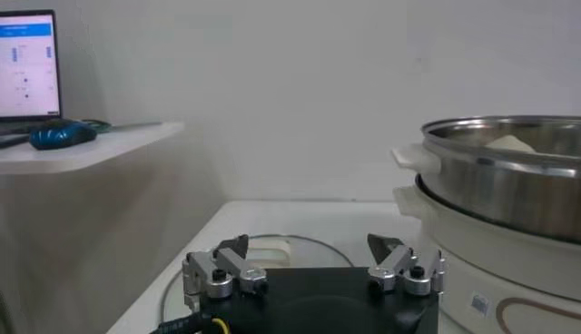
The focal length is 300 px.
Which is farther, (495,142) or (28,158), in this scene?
(495,142)

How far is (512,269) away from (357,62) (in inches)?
19.17

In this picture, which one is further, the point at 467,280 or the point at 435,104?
the point at 435,104

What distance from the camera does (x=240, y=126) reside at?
0.705m

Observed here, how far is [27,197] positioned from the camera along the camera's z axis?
824mm

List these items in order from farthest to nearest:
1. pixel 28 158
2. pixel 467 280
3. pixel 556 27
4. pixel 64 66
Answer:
1. pixel 64 66
2. pixel 556 27
3. pixel 28 158
4. pixel 467 280

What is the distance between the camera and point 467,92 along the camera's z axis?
2.056 ft

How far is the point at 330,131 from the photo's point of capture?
0.684 m

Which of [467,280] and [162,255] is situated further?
[162,255]

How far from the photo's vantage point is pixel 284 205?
0.716 m

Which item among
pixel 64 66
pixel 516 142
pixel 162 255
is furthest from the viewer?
pixel 162 255

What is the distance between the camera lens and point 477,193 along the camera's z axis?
0.941 feet

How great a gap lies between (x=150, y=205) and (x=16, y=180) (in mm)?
386

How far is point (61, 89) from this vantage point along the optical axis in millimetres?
670

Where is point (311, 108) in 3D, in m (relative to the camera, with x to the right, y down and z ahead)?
(0.042, -0.138, 0.674)

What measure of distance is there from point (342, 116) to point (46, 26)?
69.1 centimetres

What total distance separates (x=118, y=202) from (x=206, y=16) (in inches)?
20.85

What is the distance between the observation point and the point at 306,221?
0.628 metres

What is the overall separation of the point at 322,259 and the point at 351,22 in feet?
1.558

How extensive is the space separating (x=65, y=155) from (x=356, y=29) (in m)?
0.556

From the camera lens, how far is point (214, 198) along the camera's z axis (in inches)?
30.08

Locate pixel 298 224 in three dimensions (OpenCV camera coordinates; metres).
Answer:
(0.010, 0.113, 0.620)

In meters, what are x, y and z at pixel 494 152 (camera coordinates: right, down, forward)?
(0.182, -0.016, 0.268)
